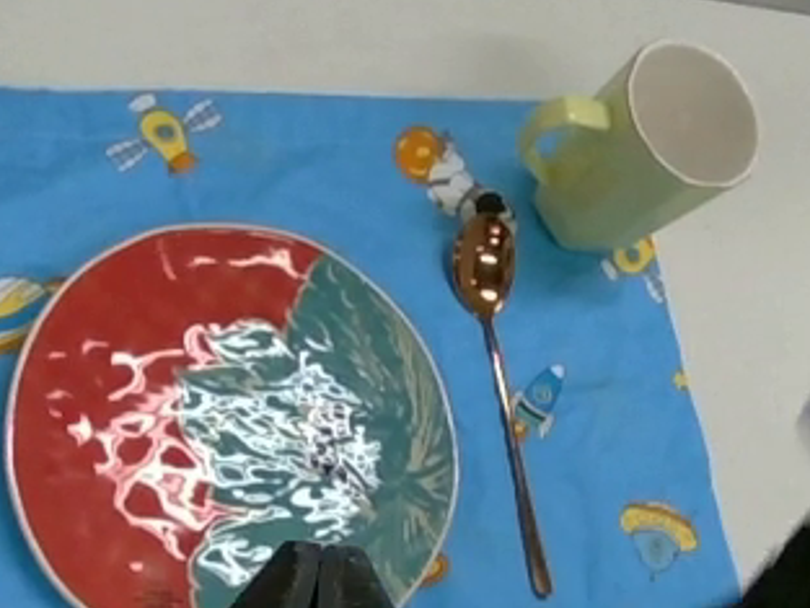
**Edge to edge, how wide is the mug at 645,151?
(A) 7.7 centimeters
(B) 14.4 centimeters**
A

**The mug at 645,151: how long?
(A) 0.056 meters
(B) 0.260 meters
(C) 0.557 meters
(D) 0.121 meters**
D

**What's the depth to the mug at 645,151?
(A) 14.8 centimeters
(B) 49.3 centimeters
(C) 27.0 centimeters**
B

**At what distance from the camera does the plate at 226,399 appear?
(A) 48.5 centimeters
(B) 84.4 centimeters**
A

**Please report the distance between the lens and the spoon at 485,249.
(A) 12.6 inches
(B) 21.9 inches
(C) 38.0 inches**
B

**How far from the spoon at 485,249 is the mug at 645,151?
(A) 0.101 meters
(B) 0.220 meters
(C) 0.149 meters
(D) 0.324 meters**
A

